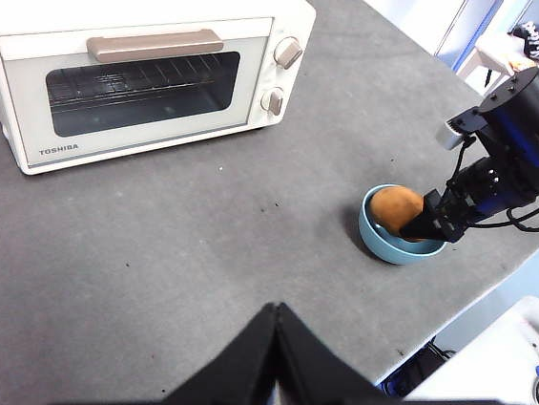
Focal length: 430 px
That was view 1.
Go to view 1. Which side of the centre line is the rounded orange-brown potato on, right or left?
right

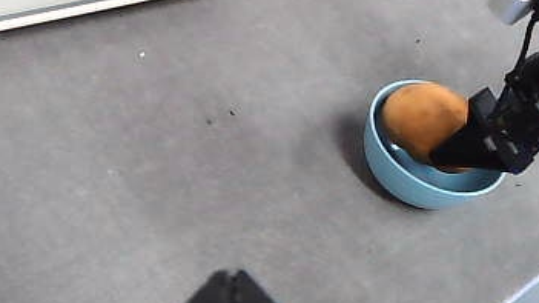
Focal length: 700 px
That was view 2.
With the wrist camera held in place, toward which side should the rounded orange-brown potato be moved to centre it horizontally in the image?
left

